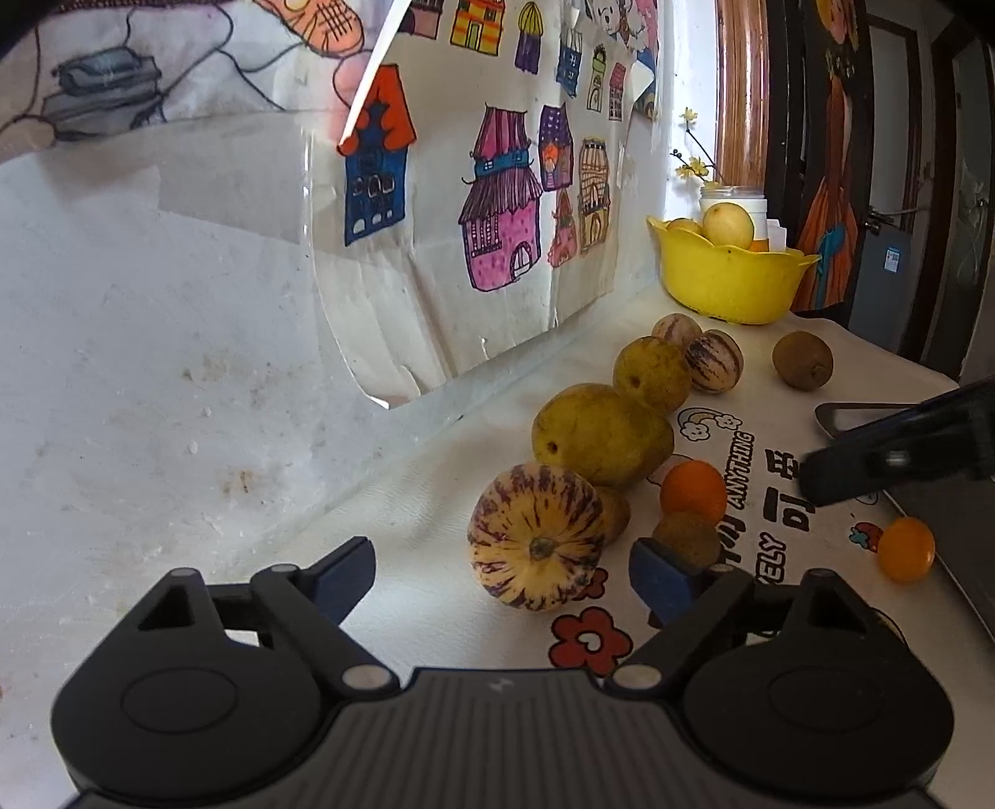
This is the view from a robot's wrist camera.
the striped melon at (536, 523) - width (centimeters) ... 4.6
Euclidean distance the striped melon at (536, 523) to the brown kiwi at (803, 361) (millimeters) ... 311
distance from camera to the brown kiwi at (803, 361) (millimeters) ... 322
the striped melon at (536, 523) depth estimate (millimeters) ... 144
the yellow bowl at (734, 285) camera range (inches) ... 16.8
